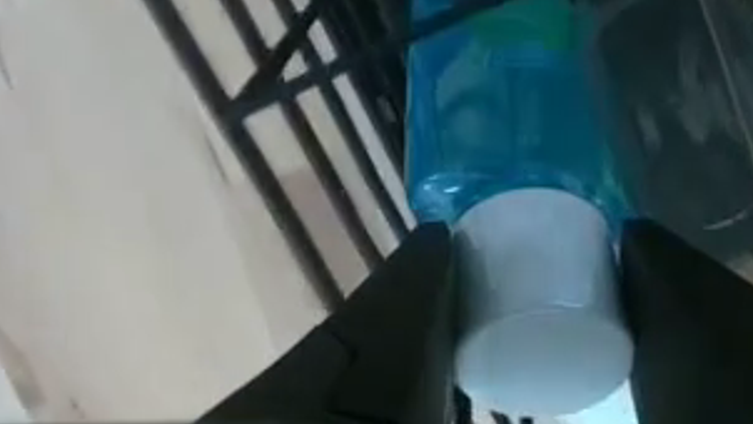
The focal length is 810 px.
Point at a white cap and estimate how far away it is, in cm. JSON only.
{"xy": [544, 335], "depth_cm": 9.3}
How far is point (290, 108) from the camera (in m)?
0.215
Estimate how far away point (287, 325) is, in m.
0.240
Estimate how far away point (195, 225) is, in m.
0.231
